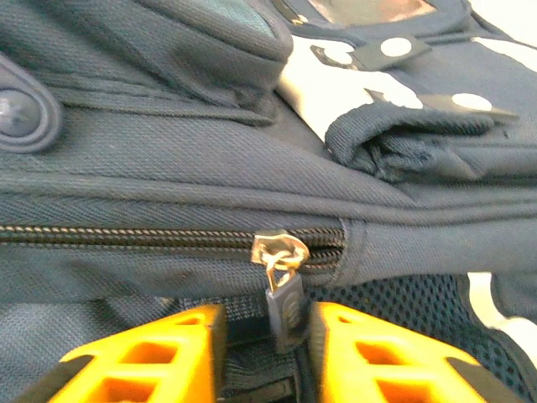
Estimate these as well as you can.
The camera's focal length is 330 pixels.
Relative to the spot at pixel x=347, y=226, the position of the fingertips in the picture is lower.
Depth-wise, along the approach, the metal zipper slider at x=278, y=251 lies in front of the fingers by 0.8 centimeters.
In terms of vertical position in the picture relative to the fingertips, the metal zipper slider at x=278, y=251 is further up.
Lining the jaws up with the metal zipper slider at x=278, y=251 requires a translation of 0.3 centimeters to the right and 1.8 centimeters up.
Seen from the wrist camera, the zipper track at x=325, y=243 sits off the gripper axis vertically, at 1.8 centimeters up.
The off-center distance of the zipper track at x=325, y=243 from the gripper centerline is 1.6 centimeters to the right.
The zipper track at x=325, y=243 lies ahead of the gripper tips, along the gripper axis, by 1.2 centimeters.
